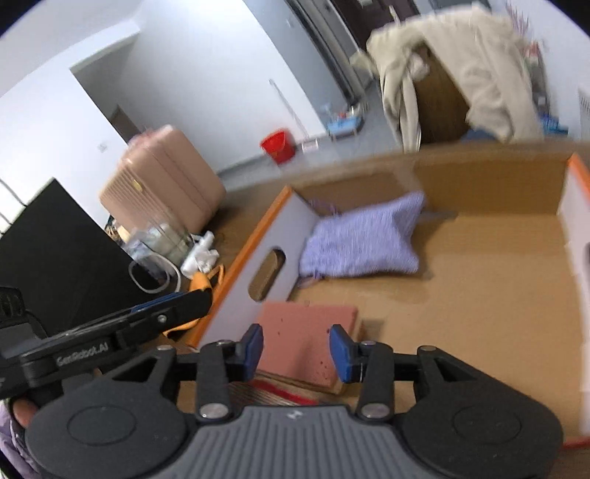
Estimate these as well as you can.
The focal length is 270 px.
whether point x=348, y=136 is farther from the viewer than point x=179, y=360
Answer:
yes
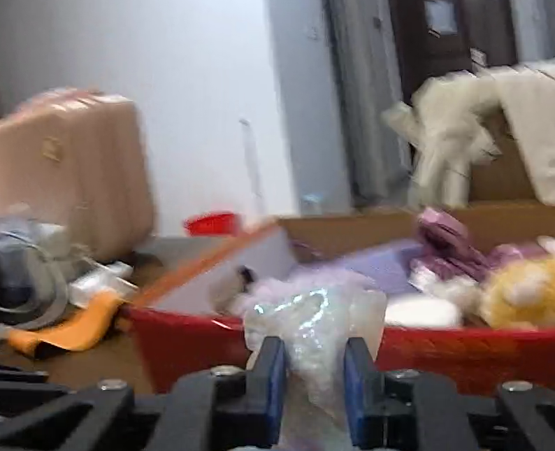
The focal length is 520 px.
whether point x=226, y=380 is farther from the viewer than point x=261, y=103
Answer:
no
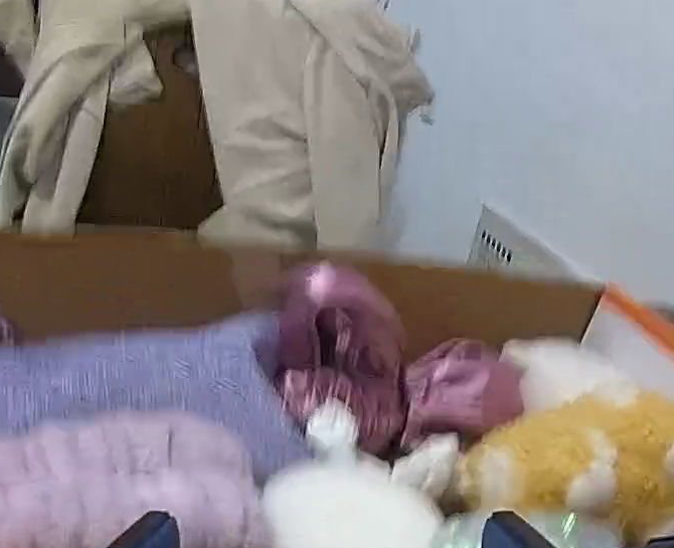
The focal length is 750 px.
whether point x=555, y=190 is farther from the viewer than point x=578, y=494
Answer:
yes
